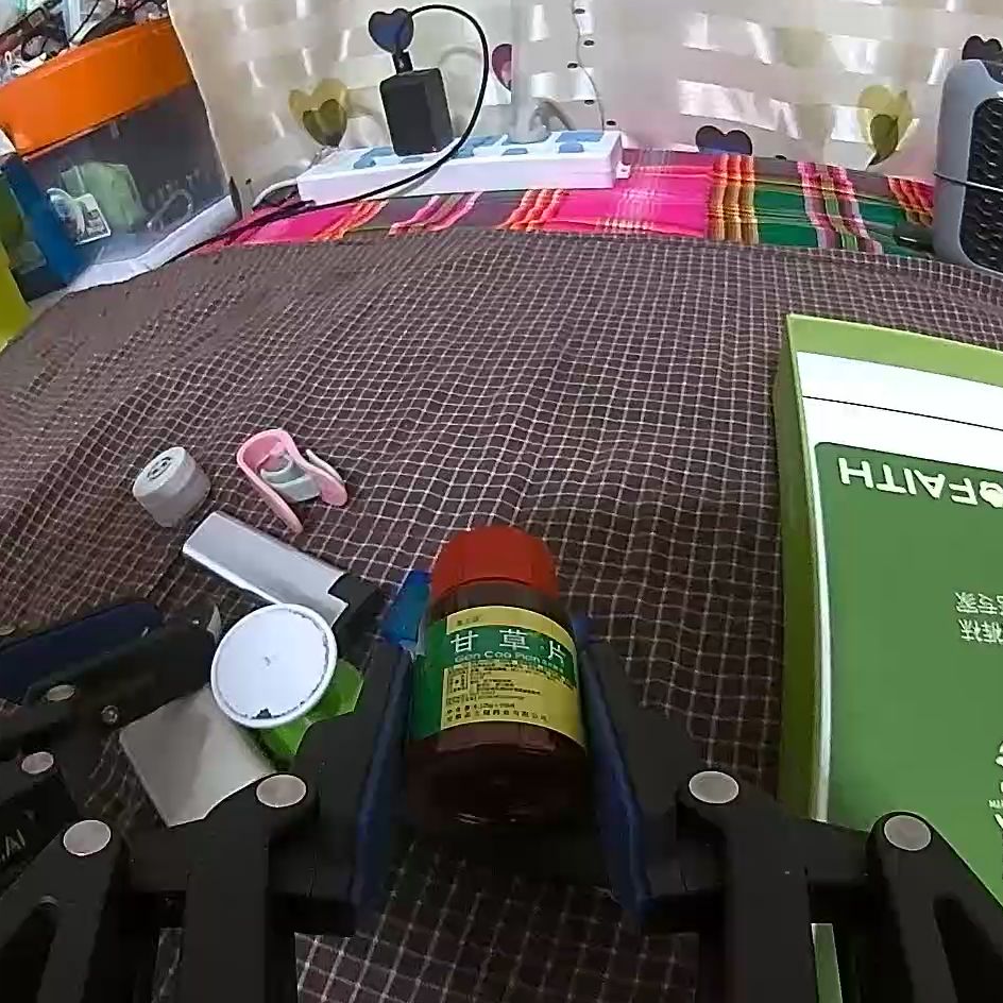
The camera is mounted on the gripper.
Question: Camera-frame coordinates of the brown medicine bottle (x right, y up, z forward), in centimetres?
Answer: (0.1, -3.4, 9.4)

